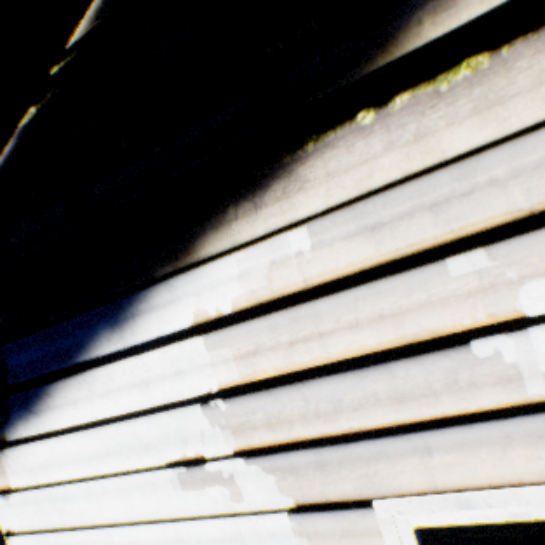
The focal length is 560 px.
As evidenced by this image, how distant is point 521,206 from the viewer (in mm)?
1543

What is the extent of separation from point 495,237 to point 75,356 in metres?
1.66

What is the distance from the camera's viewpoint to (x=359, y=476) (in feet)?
5.89

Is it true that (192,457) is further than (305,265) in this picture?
Yes

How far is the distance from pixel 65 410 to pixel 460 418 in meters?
1.66

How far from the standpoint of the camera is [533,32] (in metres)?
1.51

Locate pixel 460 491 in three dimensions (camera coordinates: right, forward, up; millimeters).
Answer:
(576, 1662, -676)

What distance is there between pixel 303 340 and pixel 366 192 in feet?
1.63

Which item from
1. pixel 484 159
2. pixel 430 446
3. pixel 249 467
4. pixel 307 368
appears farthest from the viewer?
pixel 249 467

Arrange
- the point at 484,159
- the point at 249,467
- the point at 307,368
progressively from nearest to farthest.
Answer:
the point at 484,159 → the point at 307,368 → the point at 249,467

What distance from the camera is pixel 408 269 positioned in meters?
1.68

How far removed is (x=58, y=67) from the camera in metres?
2.15

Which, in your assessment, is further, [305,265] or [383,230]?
[305,265]

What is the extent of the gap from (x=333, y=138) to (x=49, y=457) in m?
1.88

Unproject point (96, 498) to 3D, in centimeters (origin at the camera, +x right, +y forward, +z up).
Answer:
(-80, 235, -103)

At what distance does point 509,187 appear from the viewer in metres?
1.55

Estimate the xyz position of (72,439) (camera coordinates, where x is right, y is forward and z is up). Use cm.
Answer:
(-90, 237, -76)

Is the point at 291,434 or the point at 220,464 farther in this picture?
the point at 220,464

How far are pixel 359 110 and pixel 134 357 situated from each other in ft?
3.93

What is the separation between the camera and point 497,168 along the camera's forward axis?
1561mm

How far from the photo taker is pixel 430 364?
65.7 inches

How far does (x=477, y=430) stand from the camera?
5.34 feet

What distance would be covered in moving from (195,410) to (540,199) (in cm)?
131
